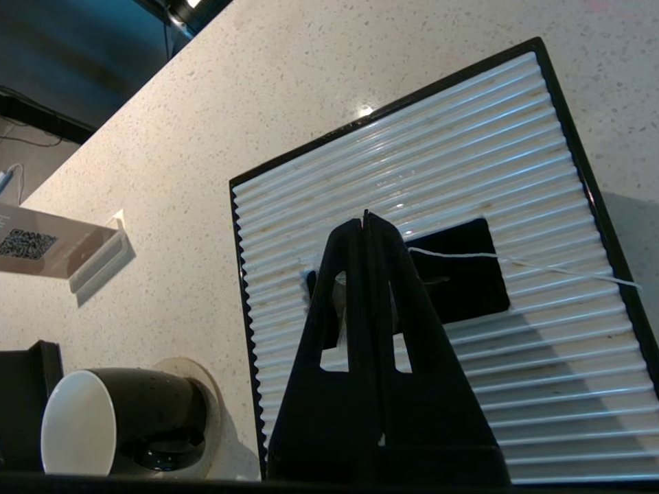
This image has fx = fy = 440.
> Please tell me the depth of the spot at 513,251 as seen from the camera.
0.134 m
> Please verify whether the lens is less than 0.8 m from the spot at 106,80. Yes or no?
no
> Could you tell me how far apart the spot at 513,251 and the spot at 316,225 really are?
0.072 m
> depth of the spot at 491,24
0.308 m
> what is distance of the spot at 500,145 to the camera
0.140 m
